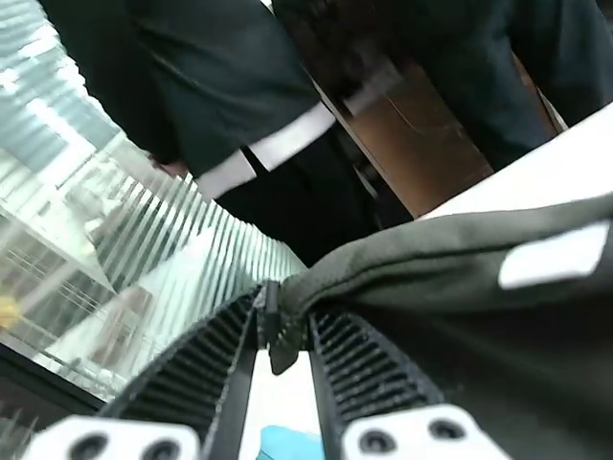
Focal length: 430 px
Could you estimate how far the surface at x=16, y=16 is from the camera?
The surface at x=16, y=16 sits about 1.08 meters away.

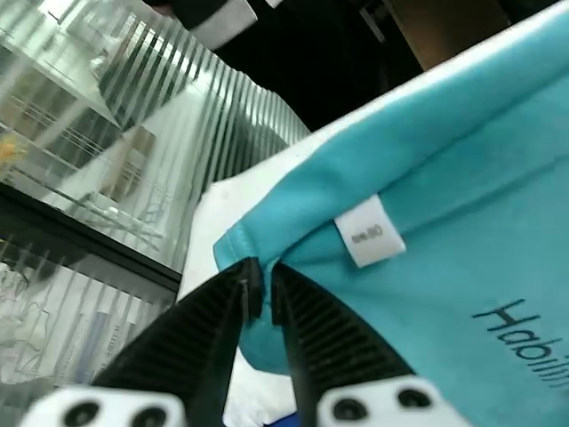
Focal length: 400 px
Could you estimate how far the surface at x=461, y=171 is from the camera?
The surface at x=461, y=171 sits about 0.13 meters away.

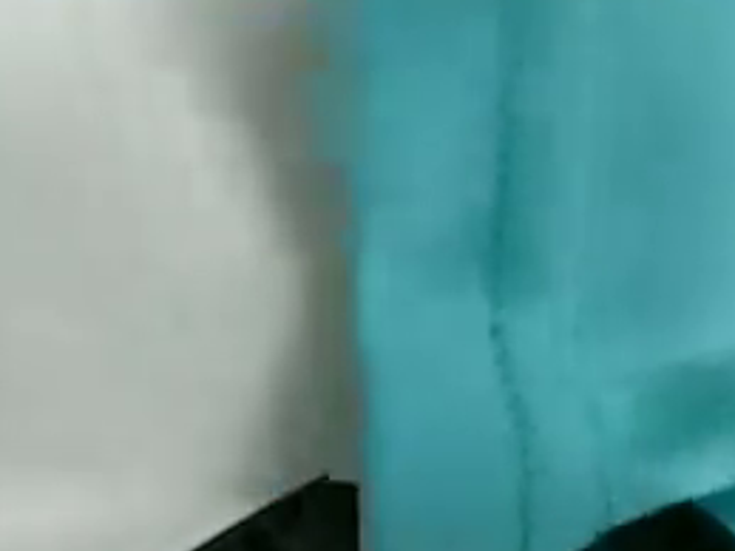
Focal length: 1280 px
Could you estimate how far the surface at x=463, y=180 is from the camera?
The surface at x=463, y=180 sits about 0.11 meters away.

